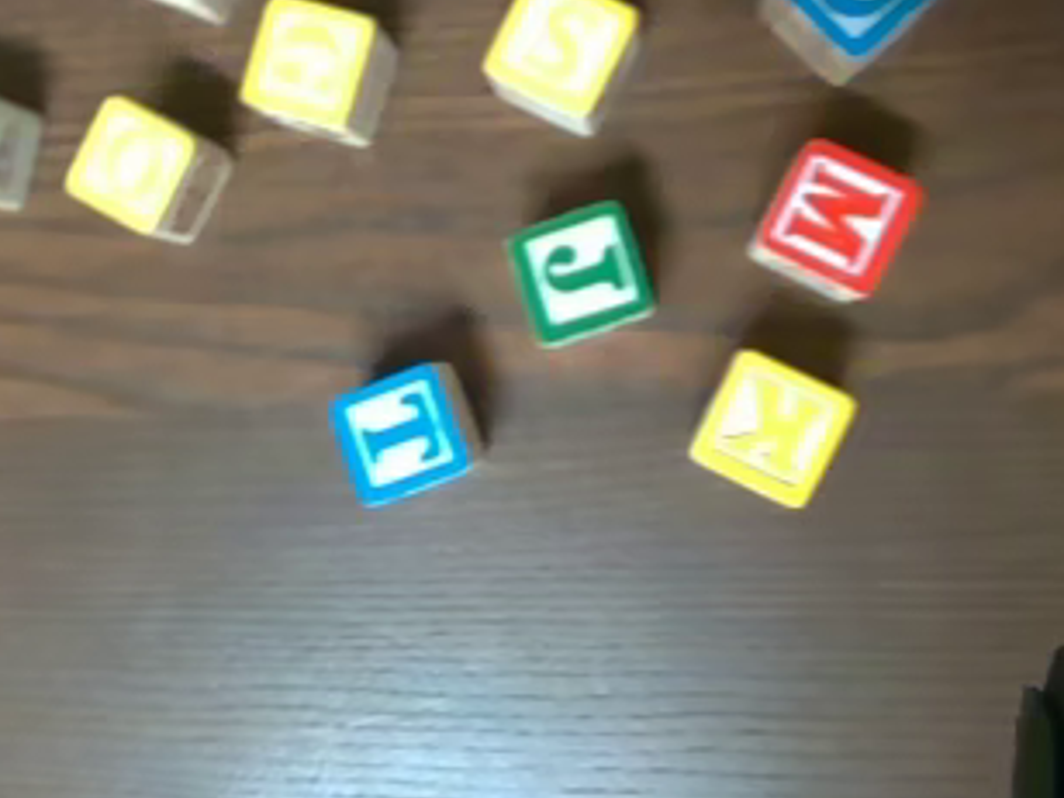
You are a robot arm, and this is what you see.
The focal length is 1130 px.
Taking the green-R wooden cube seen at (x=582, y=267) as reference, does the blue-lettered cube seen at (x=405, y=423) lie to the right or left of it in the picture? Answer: left
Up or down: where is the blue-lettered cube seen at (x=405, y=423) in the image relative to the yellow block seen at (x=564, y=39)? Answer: down
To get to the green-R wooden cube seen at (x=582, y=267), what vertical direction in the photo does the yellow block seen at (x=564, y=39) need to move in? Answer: down
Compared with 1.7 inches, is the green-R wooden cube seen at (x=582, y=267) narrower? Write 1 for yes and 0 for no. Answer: 1
